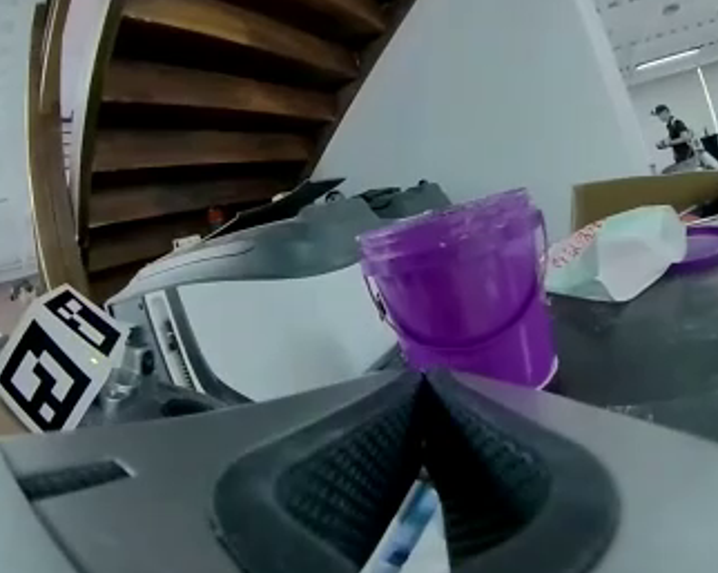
Prompt: Estimate how far from the lens the spot at pixel (491, 257) is.
Response: 226 millimeters.

Prompt: Quick check: how far is the spot at pixel (429, 27) from the spot at pixel (357, 199)?
Response: 1226 millimeters.

Prompt: Depth estimate for the spot at pixel (645, 340), please.
Response: 240 millimeters.

Prompt: Identify whichever of the spot at pixel (302, 25) and the spot at pixel (308, 382) lies farther from the camera.
Response: The spot at pixel (302, 25).

Prompt: What's the distance to the spot at pixel (429, 27) from the camera position?
Response: 1298 millimeters.

